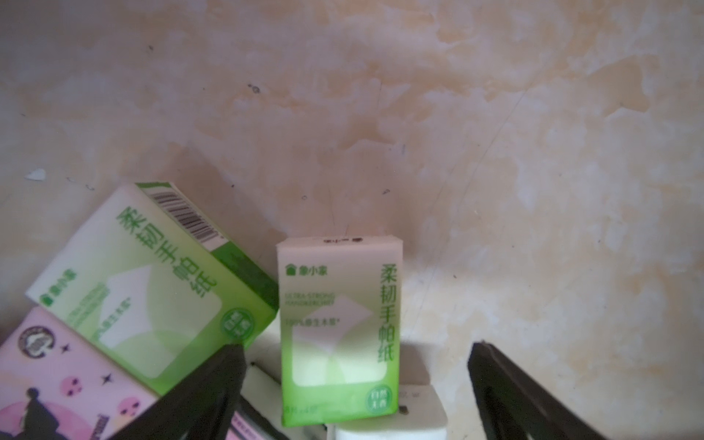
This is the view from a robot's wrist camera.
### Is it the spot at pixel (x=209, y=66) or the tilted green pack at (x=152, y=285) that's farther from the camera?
spot at pixel (x=209, y=66)

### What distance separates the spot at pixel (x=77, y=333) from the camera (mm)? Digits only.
88

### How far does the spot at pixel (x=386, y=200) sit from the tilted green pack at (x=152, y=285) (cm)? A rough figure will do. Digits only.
10

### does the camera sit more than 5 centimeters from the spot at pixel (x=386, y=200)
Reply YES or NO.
YES

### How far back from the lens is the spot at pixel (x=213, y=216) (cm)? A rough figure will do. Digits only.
11

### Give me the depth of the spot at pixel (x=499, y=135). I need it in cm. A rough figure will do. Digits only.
13

